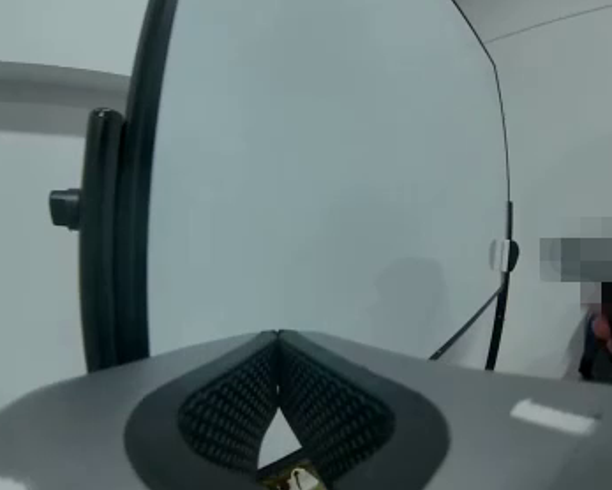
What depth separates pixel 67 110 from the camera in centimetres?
55.0

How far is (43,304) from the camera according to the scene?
58.5 centimetres

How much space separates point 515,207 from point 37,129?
2.09 m

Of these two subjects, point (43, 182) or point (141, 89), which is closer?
point (141, 89)

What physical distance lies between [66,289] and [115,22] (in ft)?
2.70

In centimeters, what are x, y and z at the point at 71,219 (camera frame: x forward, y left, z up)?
(11.8, 13.2, 1.0)

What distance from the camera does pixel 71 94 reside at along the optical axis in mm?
545

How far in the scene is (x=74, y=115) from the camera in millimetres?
567

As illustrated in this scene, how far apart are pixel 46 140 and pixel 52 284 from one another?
0.44m

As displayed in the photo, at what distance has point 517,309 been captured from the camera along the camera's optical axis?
1299 millimetres

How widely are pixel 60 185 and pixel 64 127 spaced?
180 mm

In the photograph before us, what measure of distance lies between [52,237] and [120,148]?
77.7 centimetres

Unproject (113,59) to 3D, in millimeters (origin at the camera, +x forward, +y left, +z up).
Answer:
(510, 529, 503)

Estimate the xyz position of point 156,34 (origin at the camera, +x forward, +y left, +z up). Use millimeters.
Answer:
(126, 99, 139)

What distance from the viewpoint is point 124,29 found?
1.652 ft

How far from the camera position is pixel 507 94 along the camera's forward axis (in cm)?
119.8

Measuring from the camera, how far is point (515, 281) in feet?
4.28

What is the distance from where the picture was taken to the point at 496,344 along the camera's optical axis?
131.3cm

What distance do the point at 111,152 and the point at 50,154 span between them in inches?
30.97
